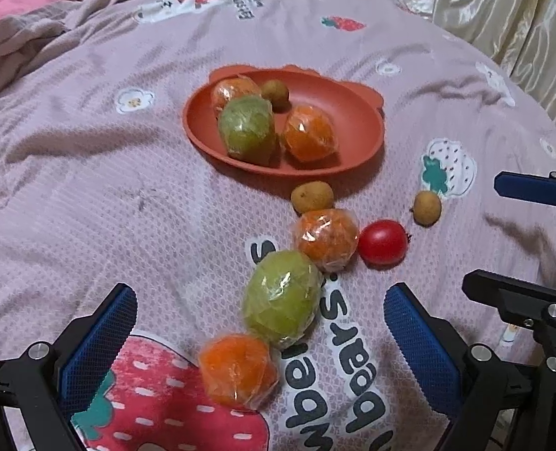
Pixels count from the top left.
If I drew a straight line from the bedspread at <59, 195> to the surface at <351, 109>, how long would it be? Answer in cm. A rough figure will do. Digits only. 24
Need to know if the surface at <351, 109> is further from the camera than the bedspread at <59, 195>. yes
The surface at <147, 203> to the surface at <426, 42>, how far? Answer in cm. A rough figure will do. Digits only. 45
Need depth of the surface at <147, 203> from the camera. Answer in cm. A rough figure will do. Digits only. 18
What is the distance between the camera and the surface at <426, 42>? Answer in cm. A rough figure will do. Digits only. 37
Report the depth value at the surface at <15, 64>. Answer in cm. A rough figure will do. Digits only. 24
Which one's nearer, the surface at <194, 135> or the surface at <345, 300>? surface at <345, 300>
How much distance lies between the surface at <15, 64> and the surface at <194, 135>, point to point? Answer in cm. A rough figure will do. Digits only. 30
